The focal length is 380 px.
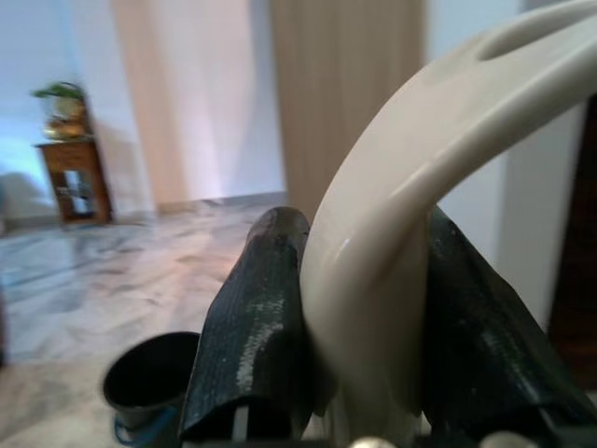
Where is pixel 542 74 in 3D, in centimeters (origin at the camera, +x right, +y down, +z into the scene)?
(4.8, -2.8, 7.4)

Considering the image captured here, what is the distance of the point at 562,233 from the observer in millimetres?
827

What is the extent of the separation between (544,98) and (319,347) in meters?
0.07

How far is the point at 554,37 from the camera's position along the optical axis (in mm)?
78

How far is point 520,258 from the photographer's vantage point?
2.748 feet

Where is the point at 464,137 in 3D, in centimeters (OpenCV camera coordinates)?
(3.8, -1.8, 8.5)

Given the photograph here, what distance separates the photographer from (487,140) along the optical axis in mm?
84

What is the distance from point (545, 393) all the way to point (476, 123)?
59 millimetres

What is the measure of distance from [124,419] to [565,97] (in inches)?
39.54

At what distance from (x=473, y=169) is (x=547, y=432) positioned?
0.06 meters

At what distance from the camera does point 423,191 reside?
3.48 inches

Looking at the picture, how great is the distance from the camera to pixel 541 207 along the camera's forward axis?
0.81 metres

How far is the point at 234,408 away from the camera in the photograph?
0.250 ft

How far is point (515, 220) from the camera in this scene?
81.4 cm

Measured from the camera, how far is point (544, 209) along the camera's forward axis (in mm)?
811

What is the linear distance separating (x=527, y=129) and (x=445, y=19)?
1000 millimetres

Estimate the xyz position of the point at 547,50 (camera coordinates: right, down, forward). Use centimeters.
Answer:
(5.1, -3.4, 7.7)
